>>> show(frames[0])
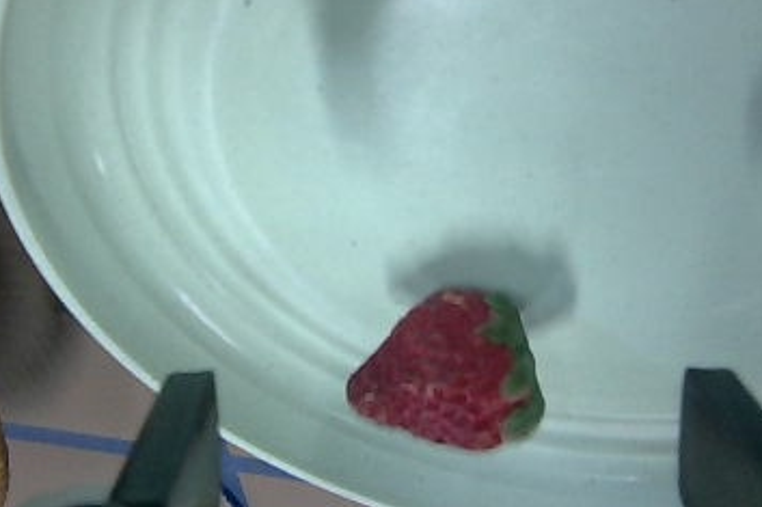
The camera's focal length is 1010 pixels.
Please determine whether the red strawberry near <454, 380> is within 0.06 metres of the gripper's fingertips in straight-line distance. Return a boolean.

true

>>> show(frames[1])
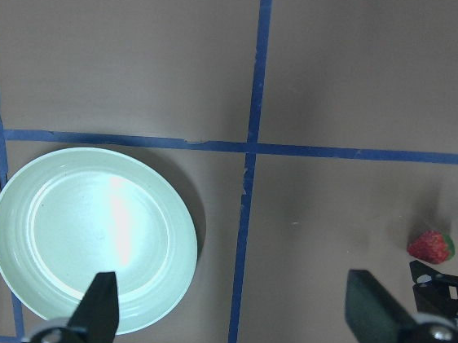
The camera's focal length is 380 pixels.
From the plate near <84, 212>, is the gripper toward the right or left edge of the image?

right

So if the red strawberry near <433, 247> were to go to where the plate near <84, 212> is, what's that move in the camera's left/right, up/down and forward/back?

left: 0.334 metres, then up: 0.032 metres, then forward: 0.016 metres

